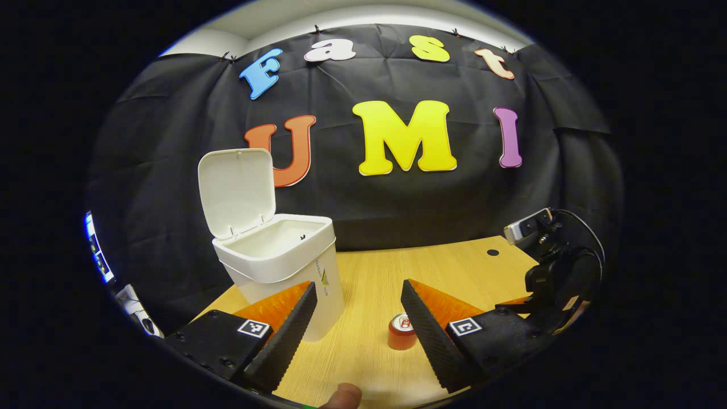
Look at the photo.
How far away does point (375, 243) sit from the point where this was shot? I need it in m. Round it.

roughly 0.68 meters

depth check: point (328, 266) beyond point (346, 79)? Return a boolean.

false

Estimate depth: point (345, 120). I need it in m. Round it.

roughly 0.55 meters

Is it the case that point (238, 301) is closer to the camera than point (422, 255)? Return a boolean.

true

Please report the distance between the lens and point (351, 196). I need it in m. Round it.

roughly 0.60 meters

